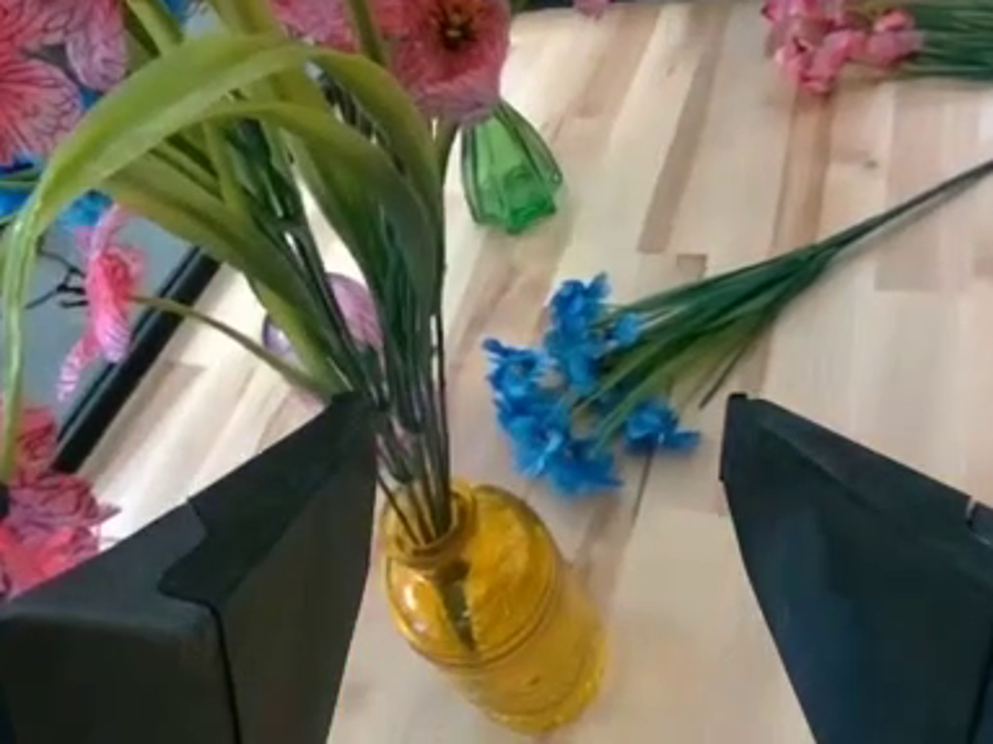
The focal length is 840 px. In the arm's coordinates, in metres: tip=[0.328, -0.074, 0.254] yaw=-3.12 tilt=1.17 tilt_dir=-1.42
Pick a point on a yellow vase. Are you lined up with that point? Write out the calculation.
Yellow vase: pixel (488, 602)
Spot straight below the gripper: below the image
Offset right in the image ≈ -0.060 m
Offset up in the image ≈ 0.064 m
Image right, in the arm's axes = (cos(yaw), sin(yaw)) = (cos(-3.12), sin(-3.12)) = (-1.000, -0.022)
Image up, in the arm's axes = (-sin(yaw), cos(yaw)) = (0.022, -1.000)
Move = offset right × image right + offset up × image up = -0.060 × (-1.000, -0.022) + 0.064 × (0.022, -1.000) = (0.061, -0.063) m
New position = tip + move = (0.328, -0.074) + (0.061, -0.063) = (0.389, -0.137) m
Distance to move = √(0.061² + (-0.063)²) = 0.088 m
Lined up (within 0.02 m)? 0.088 ≥ 0.02, so no
